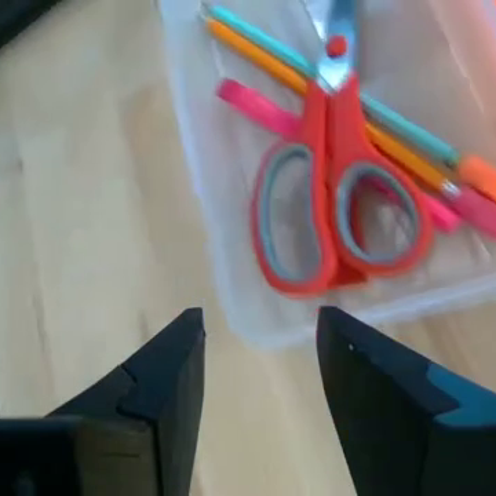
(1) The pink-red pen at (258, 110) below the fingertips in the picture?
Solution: no
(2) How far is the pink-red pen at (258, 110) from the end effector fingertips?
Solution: around 5.7 in
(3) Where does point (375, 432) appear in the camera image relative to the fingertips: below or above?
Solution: below
